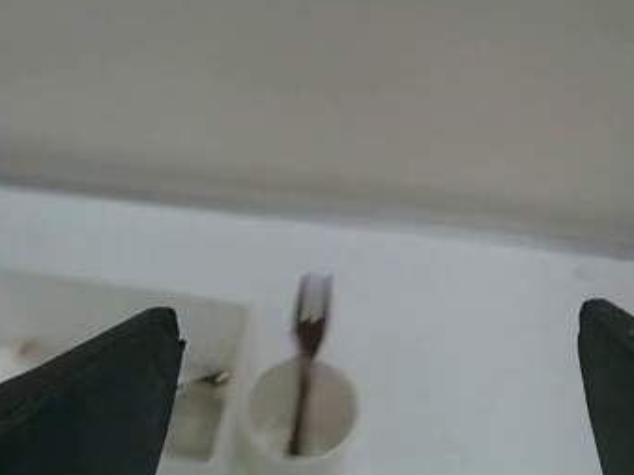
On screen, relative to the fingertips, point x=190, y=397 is lower.
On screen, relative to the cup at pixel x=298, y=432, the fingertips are higher.
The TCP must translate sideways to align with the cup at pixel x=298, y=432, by 7 centimetres to the left.
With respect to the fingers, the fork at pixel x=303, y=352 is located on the left.
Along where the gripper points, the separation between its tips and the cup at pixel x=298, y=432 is 13 centimetres.
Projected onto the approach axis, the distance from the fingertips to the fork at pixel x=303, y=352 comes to 17 centimetres.
